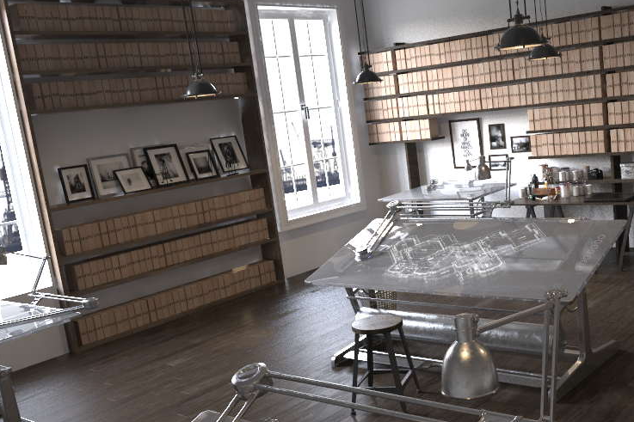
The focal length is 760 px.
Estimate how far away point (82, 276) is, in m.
6.69
